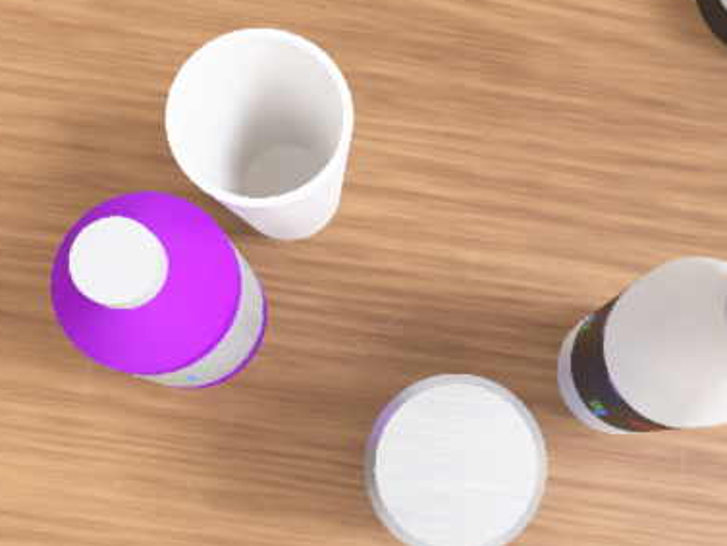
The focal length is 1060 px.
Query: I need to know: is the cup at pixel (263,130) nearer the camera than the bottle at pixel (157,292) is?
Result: No.
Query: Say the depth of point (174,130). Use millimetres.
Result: 409
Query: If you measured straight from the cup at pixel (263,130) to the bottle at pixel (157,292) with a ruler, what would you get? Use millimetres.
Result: 140
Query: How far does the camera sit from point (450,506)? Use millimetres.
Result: 374
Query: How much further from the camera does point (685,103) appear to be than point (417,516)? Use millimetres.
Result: 149
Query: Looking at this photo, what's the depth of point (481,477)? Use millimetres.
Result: 375
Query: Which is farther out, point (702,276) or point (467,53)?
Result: point (467,53)
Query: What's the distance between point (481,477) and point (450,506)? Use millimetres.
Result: 15
